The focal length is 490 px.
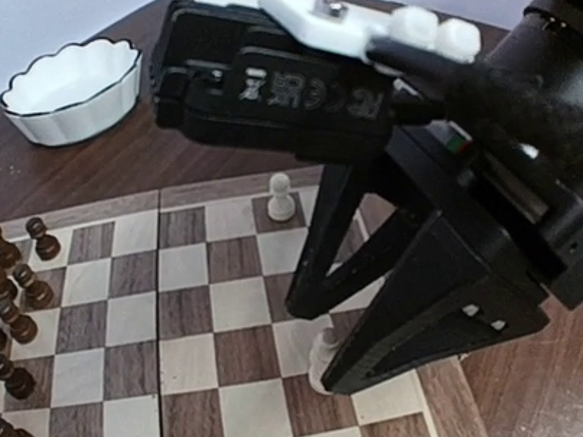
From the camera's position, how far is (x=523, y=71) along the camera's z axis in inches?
5.08

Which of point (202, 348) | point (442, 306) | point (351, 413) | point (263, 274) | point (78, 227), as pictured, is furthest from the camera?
point (78, 227)

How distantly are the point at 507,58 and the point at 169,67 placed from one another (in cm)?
10.4

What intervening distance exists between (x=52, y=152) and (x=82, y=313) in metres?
0.214

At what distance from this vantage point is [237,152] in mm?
377

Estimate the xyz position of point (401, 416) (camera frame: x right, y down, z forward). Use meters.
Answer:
(0.049, 0.088, 0.200)

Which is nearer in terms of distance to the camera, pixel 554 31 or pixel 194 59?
pixel 194 59

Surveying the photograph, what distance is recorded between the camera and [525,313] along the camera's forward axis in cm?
13.5

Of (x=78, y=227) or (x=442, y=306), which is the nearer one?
(x=442, y=306)

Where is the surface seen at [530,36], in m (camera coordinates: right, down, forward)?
(0.073, -0.057, 0.131)

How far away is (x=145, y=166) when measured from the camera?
1.223 feet

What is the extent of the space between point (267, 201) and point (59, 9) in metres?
0.466

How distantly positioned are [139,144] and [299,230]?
0.188 meters

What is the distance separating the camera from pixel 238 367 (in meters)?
0.221

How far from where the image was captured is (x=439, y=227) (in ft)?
0.409

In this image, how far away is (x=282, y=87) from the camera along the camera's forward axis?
0.092m

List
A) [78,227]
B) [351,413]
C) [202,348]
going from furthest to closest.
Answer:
[78,227] > [202,348] > [351,413]

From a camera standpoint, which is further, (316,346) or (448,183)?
(316,346)

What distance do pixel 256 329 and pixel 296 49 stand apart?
0.558 ft

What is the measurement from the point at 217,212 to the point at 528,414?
0.212 metres

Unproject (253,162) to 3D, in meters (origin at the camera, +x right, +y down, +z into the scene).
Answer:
(-0.029, -0.043, 0.367)

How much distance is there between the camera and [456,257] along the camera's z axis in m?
0.119

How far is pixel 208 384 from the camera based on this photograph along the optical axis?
21.6 centimetres
